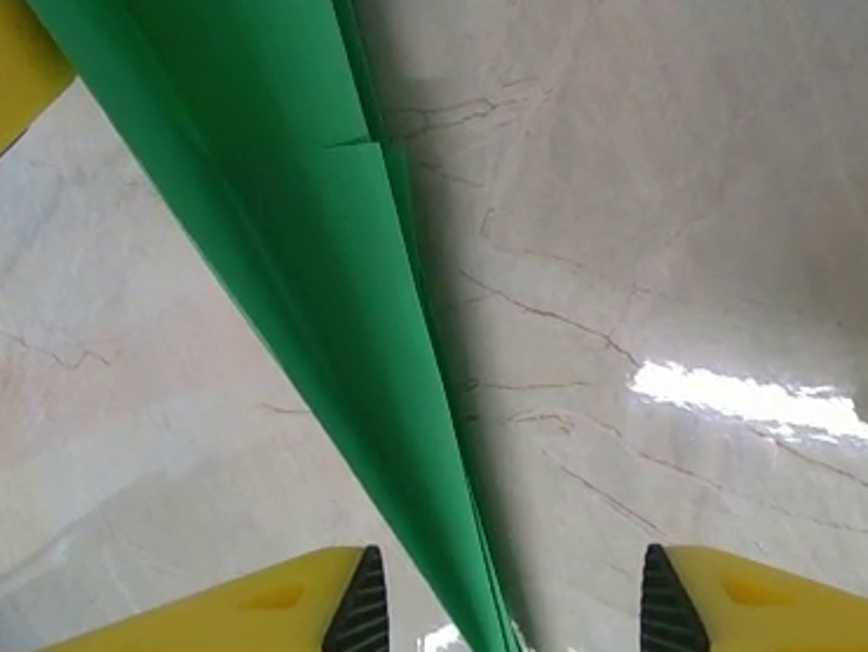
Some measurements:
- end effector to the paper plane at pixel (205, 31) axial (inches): 3.4
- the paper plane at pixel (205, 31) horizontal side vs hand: left
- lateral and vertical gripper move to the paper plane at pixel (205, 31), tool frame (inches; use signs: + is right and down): (-2.0, -1.4)
